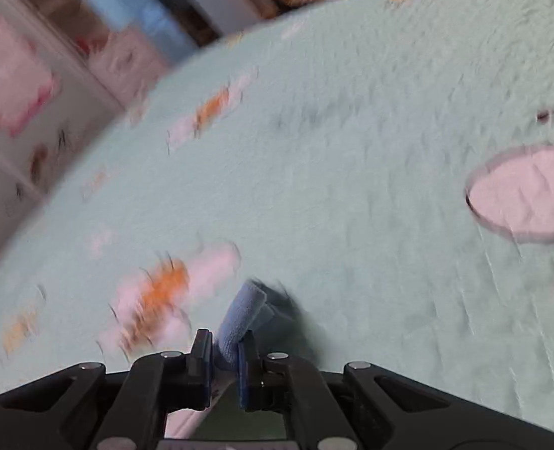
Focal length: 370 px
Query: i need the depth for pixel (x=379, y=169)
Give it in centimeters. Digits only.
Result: 24.2
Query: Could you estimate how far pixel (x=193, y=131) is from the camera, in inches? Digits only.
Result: 22.0
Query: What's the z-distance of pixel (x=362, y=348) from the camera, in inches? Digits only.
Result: 6.3
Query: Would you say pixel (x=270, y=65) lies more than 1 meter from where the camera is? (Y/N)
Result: N
